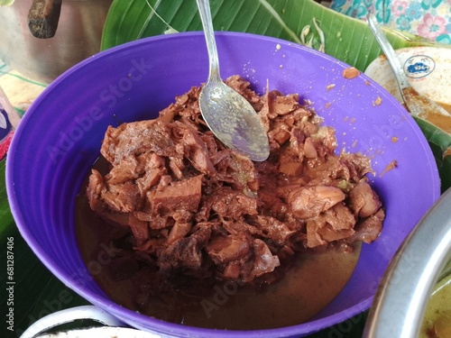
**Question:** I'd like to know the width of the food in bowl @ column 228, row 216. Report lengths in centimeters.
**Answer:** 21.8

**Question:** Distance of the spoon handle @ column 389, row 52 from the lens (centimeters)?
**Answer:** 54.5

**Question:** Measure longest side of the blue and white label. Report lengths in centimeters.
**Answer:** 2.8

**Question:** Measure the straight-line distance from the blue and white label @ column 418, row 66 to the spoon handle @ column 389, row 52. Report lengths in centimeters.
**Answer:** 3.5

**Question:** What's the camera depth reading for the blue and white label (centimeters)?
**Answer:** 55.9

